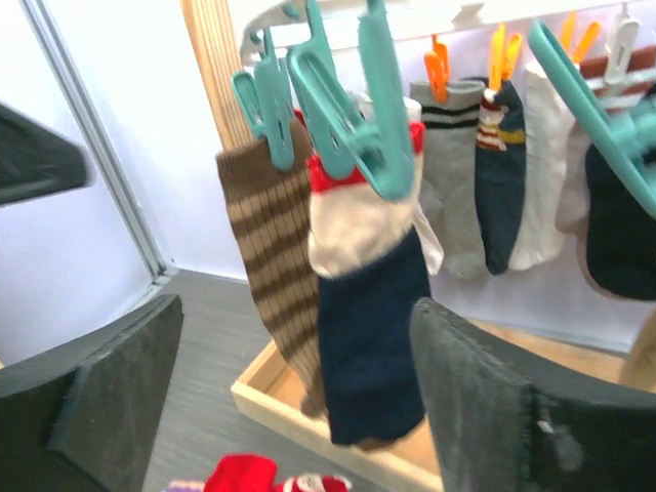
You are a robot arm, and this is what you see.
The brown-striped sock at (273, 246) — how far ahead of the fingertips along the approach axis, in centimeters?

Approximately 8.3 centimeters.

